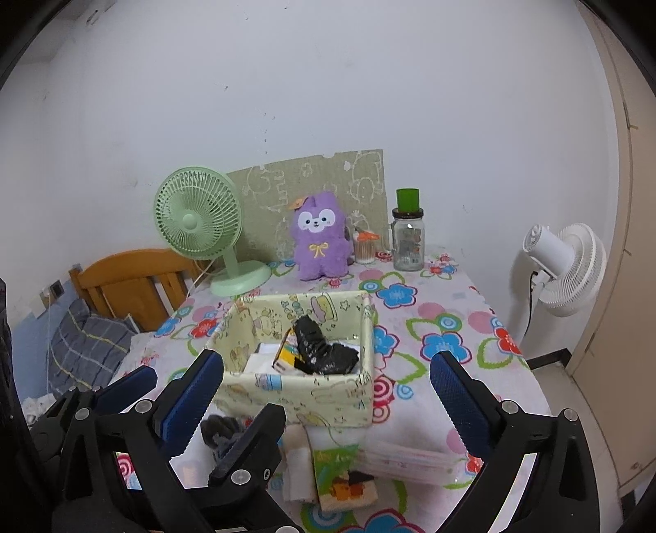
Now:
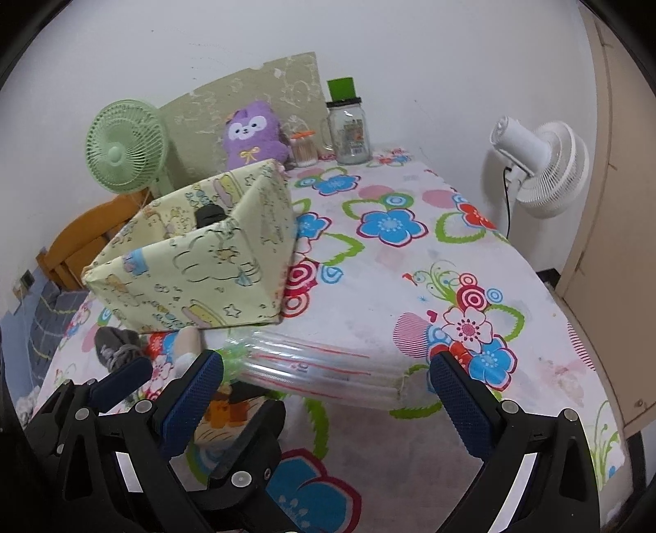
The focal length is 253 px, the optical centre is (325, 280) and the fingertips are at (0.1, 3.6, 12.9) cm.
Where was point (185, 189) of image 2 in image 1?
[282, 296]
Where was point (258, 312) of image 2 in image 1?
[359, 422]
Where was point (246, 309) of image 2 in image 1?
[351, 420]
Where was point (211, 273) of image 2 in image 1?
[337, 400]
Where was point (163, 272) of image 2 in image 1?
[296, 394]
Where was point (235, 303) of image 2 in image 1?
[345, 416]
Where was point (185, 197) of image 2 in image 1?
[280, 304]
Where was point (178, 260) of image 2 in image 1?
[316, 391]
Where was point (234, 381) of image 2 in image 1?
[350, 470]
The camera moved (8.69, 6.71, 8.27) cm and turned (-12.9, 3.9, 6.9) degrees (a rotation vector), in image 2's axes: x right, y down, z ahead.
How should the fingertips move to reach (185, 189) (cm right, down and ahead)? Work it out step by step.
In image 1: (282, 296)
Lens distortion: too large to triangulate
Depth by eye ≈ 26.5 cm
Right of the camera ≈ -17.5 cm
Down from the camera ≈ -11.4 cm
Offset = (right, down, depth) − fingertips = (-17.5, -11.4, 26.5) − (0.1, 3.6, 12.9) = (-17.6, -15.0, 13.6) cm
Is that point where the fingertips would close? no
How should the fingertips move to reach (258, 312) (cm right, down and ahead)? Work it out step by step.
In image 1: (359, 422)
Lens distortion: too large to triangulate
Depth by eye ≈ 19.3 cm
Right of the camera ≈ -5.3 cm
Down from the camera ≈ 2.5 cm
Offset = (right, down, depth) − fingertips = (-5.3, 2.5, 19.3) − (0.1, 3.6, 12.9) = (-5.4, -1.1, 6.4) cm
Is that point where the fingertips would close? no
